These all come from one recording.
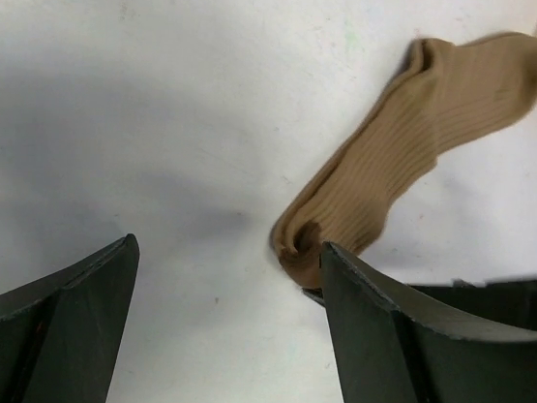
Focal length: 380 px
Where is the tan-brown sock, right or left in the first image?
Right
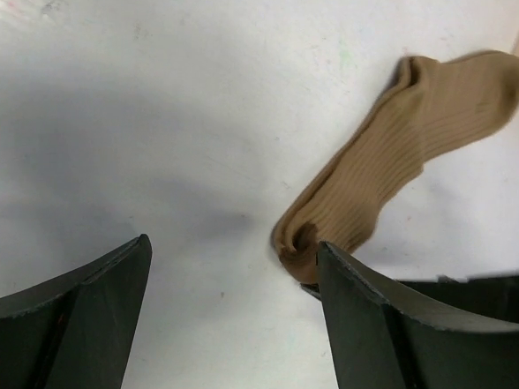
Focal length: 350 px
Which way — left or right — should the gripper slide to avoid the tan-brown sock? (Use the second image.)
Left
